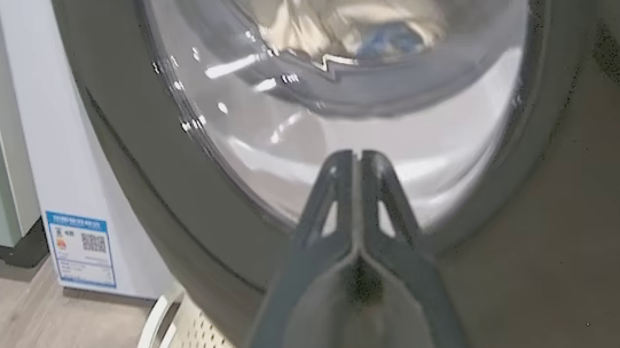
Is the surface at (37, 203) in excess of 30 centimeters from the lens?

yes

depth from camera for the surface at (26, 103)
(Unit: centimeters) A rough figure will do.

approximately 55 centimeters

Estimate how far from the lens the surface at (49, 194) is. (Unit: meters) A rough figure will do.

approximately 0.62 meters

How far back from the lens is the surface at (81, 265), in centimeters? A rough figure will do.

approximately 68 centimeters

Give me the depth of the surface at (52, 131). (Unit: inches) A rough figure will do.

approximately 22 inches

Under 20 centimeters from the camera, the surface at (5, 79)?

no

